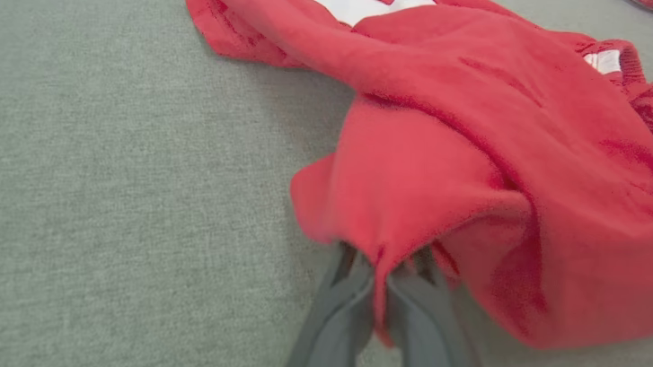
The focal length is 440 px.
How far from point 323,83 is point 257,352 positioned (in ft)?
0.494

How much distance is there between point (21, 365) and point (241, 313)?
2.72 inches

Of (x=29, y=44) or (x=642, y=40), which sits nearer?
(x=29, y=44)

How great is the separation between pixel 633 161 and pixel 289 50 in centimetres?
16.8

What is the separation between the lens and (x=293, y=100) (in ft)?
0.773

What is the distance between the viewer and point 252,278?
0.167m

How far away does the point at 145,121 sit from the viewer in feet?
0.709

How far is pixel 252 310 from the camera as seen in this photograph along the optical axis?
15.9 centimetres

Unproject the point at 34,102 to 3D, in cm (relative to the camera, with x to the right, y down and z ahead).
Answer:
(-13.7, -3.8, 22.0)

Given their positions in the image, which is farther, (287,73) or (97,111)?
(287,73)

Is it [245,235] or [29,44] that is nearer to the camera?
[245,235]

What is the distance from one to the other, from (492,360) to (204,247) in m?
0.118

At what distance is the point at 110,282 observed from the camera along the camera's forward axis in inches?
6.36

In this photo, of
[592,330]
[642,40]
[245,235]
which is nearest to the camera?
[592,330]

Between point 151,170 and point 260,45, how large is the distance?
9.7cm

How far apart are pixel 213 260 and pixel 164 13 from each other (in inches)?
7.56

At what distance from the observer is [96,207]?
0.182 m

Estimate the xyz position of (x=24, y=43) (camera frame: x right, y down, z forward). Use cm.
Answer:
(-16.4, -7.6, 25.5)

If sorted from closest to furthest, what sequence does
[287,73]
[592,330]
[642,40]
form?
1. [592,330]
2. [287,73]
3. [642,40]

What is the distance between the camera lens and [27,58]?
9.64 inches

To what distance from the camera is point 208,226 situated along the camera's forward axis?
0.180m

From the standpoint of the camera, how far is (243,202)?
0.189 m

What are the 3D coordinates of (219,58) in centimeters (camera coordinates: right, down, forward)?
(-5.9, -7.0, 25.7)
